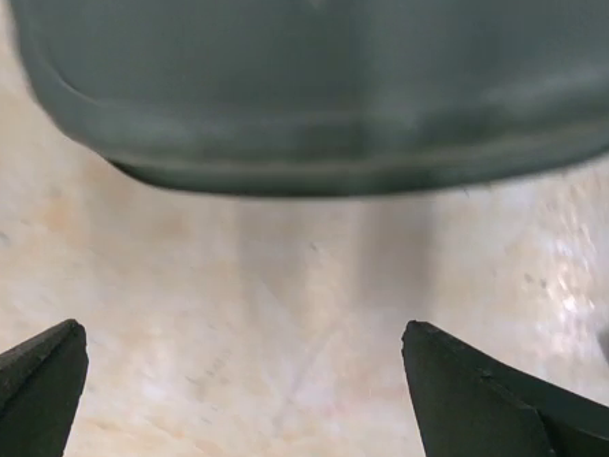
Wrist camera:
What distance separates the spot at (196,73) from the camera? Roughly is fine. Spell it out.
Sixteen centimetres
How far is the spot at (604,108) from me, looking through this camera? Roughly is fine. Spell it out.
Fourteen centimetres
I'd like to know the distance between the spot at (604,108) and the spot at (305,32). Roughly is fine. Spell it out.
Eight centimetres
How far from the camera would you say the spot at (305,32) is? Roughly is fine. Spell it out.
Sixteen centimetres
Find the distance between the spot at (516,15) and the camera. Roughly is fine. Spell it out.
Fourteen centimetres
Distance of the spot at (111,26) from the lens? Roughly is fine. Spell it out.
Seventeen centimetres
